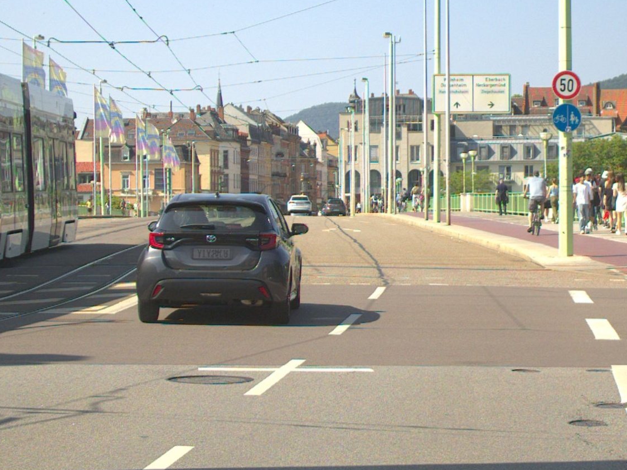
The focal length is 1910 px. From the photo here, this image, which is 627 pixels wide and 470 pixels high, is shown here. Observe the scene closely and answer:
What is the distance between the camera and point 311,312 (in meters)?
23.3

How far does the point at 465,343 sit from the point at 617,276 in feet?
45.7

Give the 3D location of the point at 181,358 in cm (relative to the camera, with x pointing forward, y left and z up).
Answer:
(1720, 119, -111)

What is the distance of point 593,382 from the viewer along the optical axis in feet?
50.6

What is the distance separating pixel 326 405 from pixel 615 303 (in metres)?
12.3

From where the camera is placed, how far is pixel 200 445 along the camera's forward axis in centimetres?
1147

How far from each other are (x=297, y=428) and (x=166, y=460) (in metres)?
1.57

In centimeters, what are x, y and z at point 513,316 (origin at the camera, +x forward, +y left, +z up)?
(2314, -243, -98)

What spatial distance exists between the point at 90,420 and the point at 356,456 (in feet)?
7.59

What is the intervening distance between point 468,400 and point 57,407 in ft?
9.93

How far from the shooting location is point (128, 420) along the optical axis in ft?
41.4

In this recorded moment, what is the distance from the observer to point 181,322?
21394 mm

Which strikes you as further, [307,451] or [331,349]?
[331,349]

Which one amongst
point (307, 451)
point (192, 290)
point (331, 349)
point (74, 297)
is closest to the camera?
point (307, 451)

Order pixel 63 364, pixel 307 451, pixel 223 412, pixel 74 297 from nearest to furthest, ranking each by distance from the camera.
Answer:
pixel 307 451
pixel 223 412
pixel 63 364
pixel 74 297

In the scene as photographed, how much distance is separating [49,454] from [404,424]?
2684 mm

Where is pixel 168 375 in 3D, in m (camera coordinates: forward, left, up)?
(15.68, 1.19, -1.15)

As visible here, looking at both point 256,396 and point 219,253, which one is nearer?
point 256,396

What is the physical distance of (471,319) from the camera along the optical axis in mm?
22358

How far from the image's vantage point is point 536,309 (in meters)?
24.3

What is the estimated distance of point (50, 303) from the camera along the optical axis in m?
24.6

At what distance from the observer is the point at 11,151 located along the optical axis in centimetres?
3423

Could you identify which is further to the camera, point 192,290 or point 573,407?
point 192,290
